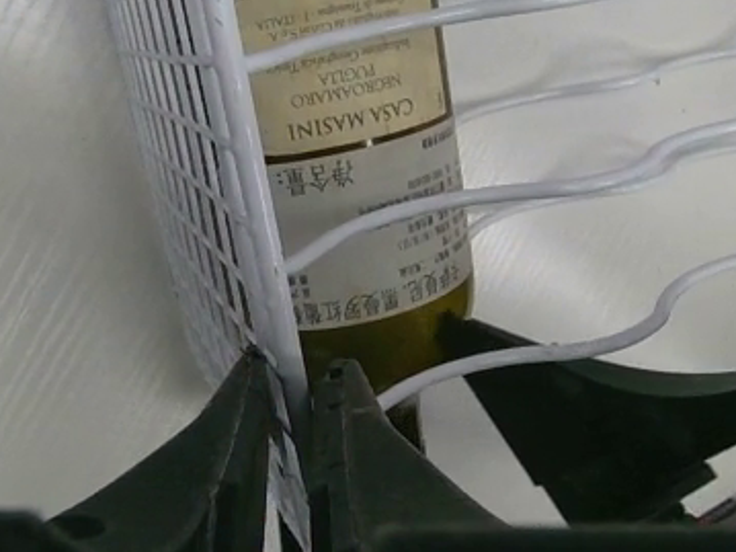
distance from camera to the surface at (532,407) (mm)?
243 millimetres
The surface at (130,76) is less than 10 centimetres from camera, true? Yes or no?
No
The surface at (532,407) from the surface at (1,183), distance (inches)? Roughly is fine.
7 inches
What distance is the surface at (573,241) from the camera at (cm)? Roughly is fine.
34 centimetres
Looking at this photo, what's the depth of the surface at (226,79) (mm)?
126 millimetres
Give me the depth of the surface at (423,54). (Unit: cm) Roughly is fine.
20 centimetres
